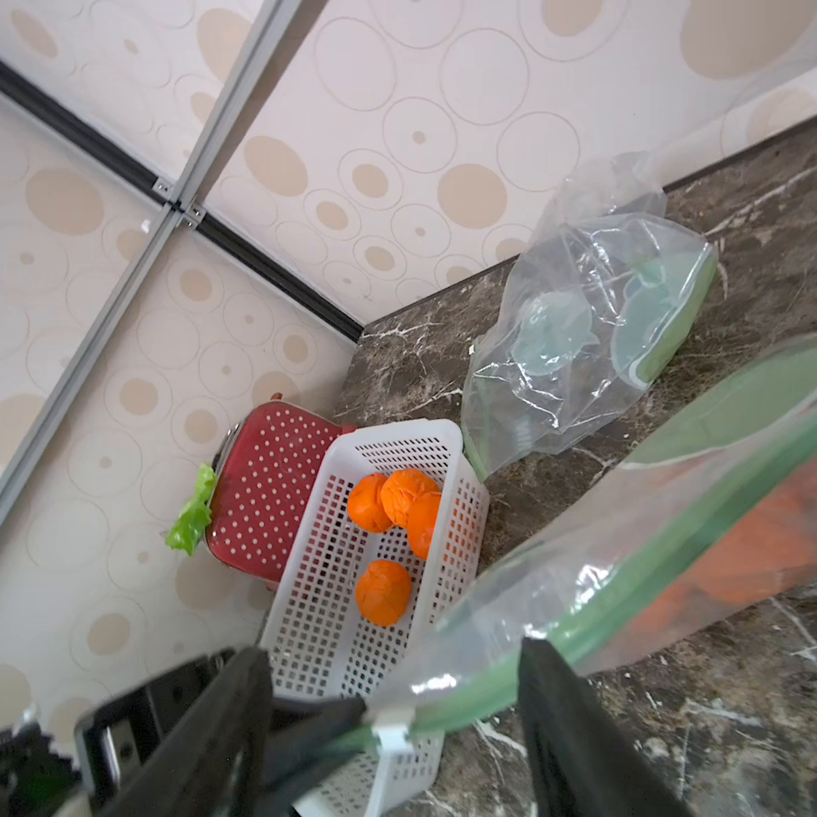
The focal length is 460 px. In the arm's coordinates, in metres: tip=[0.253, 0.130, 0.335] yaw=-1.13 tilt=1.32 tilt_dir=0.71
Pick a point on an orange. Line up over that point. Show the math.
Orange: pixel (384, 588)
Spot straight below the gripper: (806, 792)
Gap right in the picture: about -0.298 m
Gap up in the picture: about 0.179 m
Picture right, in the arm's axes = (cos(yaw), sin(yaw)) = (cos(-1.13), sin(-1.13)) = (0.427, -0.904)
Picture up, in the arm's axes = (-sin(yaw), cos(yaw)) = (0.904, 0.427)
Move = gap right * picture right + gap up * picture up = -0.298 * (0.427, -0.904) + 0.179 * (0.904, 0.427) = (0.035, 0.346) m
Target = tip + move = (0.253, 0.130) + (0.035, 0.346) = (0.288, 0.476) m
Length of the move = sqrt(0.035^2 + 0.346^2) = 0.348 m
Lined up already (within 0.02 m)? 0.348 >= 0.02, so no
